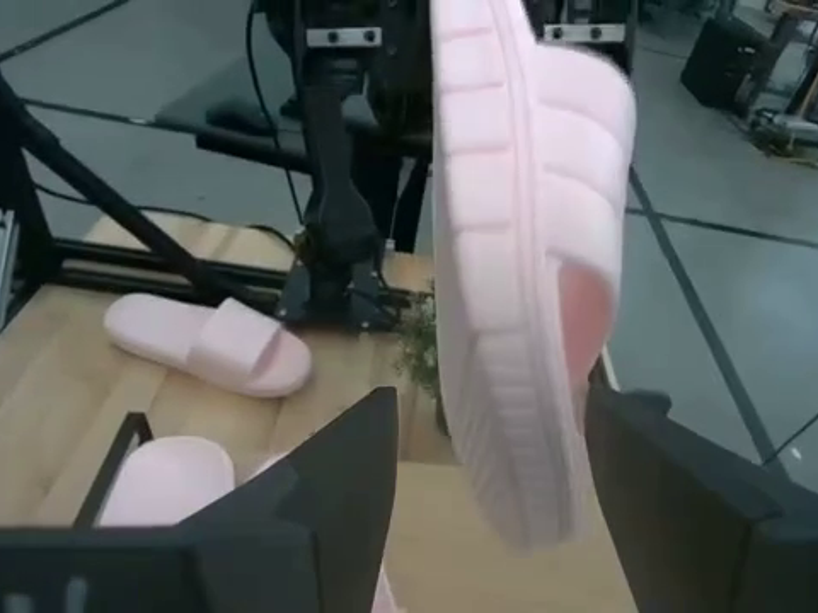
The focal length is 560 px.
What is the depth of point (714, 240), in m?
2.86
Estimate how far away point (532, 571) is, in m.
0.41
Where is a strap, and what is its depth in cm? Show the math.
Pixel: (237, 334)
Opposite edges: (214, 380), (250, 309)
Span in the image = √((250 - 214)² + (380 - 309)²) = 80 px
Physical span ≈ 9.2 cm
Depth = focal length · physical span / span in the image = 560 · 9.2 / 80 = 64.4 cm
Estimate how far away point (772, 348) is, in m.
2.26
